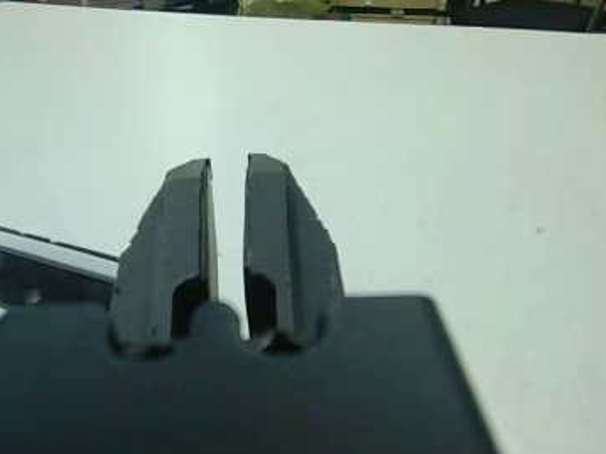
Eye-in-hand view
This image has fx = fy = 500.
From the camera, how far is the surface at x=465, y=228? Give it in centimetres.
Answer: 26.0 centimetres.
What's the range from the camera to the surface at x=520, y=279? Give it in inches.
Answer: 9.0 inches.
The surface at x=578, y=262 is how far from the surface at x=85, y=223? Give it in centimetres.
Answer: 23.3 centimetres.
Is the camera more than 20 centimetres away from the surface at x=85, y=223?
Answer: Yes.
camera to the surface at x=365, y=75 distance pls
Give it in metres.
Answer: 0.453 metres.
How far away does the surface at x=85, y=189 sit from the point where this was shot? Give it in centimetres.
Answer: 27.9 centimetres.
